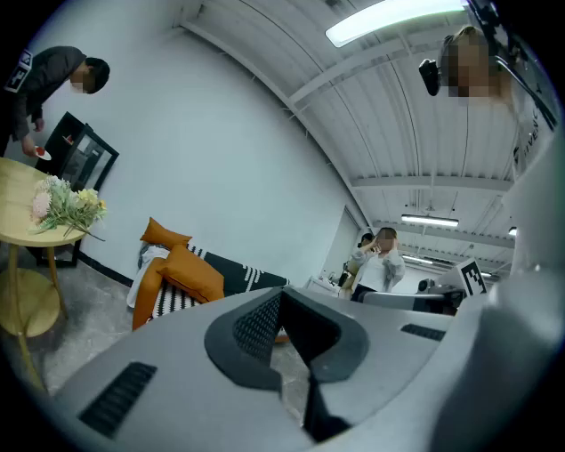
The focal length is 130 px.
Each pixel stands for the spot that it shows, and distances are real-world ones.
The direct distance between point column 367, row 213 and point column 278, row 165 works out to 2.6 meters.
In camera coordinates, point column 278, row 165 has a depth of 1.6 meters.
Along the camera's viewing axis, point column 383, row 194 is 2.3 meters out.
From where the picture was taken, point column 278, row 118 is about 1.5 meters away.
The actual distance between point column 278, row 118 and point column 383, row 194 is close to 2.4 meters.
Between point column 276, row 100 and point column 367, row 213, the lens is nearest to point column 276, row 100.
